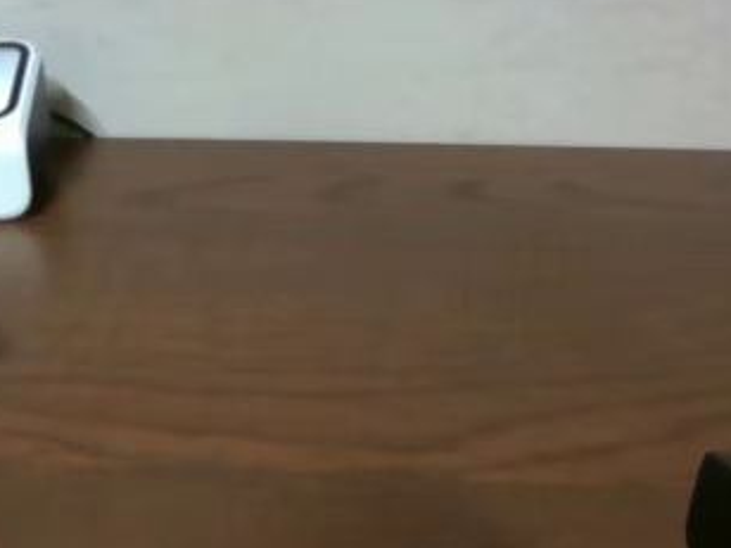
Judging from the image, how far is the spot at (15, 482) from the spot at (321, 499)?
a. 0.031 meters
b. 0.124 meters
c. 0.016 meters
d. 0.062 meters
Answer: b. 0.124 meters
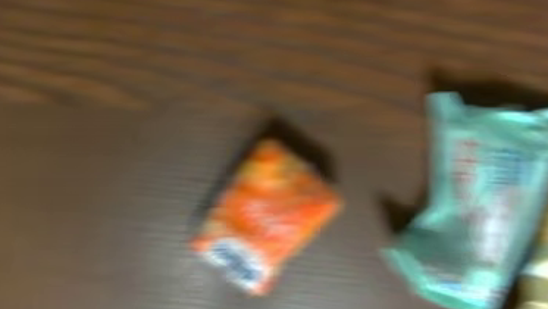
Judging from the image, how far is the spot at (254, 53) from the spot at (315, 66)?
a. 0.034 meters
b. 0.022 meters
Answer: a. 0.034 meters
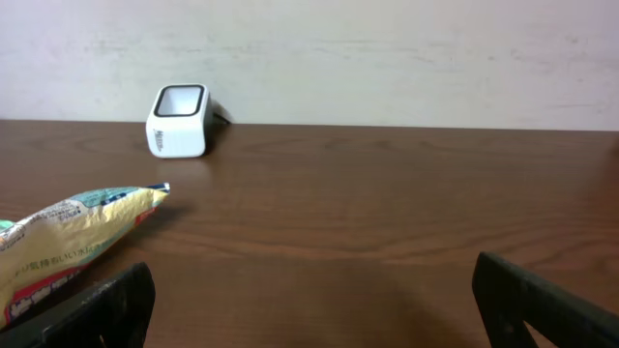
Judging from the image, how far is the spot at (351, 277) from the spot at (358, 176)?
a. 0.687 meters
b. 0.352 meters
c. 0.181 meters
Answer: c. 0.181 meters
